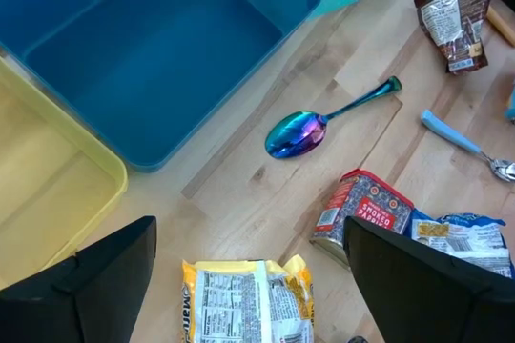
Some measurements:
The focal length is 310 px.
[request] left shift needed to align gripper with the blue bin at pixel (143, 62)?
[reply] Yes
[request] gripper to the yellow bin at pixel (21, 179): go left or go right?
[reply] Left
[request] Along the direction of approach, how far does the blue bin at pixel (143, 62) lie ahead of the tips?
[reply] 23.9 centimeters
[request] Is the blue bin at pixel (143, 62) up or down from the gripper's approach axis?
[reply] Up
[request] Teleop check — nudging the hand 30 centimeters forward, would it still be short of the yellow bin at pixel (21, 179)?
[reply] No
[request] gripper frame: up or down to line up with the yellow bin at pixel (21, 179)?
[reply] Down
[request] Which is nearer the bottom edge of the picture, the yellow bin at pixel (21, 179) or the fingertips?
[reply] The fingertips
